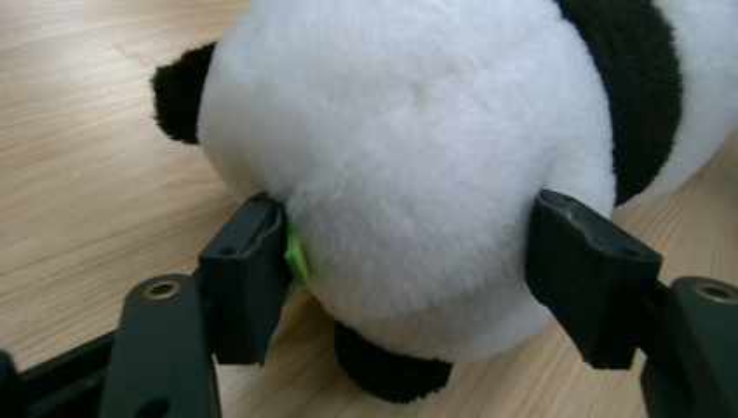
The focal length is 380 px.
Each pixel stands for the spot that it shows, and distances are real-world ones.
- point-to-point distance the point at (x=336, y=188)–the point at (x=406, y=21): 4.6 cm.
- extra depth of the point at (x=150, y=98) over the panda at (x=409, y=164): 10.0 cm.
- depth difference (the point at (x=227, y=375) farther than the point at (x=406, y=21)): 3.1 cm.
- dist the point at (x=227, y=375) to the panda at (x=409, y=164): 9.5 cm.
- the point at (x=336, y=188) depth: 9.7 cm.
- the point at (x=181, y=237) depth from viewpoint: 15.2 cm.
